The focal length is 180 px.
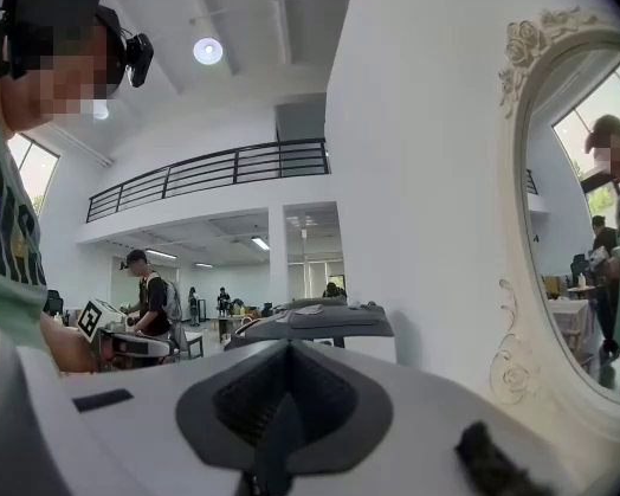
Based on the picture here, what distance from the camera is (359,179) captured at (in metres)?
1.42

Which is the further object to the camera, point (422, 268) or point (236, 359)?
point (422, 268)

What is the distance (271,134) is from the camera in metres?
3.16

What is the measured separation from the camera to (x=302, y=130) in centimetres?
354.1

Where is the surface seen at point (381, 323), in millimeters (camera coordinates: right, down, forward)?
(301, 309, 686)

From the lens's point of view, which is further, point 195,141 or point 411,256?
point 195,141

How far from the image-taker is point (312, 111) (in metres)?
3.59

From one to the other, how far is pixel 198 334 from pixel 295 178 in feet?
9.71

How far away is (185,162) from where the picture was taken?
2.88m

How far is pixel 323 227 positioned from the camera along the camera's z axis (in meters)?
4.08

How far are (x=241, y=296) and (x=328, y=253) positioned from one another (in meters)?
3.16

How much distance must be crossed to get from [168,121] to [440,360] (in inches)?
231.01

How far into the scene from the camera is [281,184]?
8.538 feet

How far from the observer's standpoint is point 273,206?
8.252 ft

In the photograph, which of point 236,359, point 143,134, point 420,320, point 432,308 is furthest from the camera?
point 143,134

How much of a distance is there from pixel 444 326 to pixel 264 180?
2.74 meters

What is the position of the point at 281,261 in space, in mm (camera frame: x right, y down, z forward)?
(-384, 174, 2343)

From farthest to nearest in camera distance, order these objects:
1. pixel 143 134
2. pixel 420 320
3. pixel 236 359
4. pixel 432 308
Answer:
pixel 143 134, pixel 420 320, pixel 432 308, pixel 236 359

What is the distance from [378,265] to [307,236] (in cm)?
334.8

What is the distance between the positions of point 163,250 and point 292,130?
4780 millimetres

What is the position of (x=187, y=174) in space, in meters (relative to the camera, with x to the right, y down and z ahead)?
(-2.334, -1.460, 2.858)

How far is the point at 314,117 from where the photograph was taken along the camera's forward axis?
3.59 m
